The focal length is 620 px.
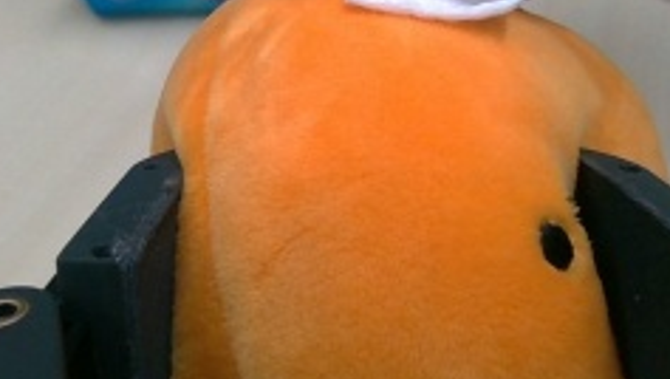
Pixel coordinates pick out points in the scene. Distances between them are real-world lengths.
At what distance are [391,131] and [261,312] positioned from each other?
0.089 feet

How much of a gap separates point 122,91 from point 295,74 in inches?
8.91

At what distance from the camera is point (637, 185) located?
83mm

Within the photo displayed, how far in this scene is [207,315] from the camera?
0.249 feet

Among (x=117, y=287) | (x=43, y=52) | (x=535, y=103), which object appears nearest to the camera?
(x=117, y=287)

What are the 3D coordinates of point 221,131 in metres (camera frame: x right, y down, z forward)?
(-0.015, -0.008, 0.083)

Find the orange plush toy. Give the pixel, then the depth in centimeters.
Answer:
(394, 233), 7.3 centimeters

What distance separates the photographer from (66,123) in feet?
0.901

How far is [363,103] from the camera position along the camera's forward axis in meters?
0.079

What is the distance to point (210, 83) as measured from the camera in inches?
3.47

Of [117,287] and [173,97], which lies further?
[173,97]

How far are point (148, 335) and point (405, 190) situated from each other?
3.5cm

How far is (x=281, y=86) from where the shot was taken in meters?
0.082

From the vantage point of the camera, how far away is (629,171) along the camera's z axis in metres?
0.088

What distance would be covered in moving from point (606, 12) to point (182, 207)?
0.262 metres

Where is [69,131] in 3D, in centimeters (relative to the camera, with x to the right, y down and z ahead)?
(-11.8, -2.6, 27.0)

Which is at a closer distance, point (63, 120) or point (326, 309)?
point (326, 309)

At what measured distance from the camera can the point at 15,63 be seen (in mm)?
312
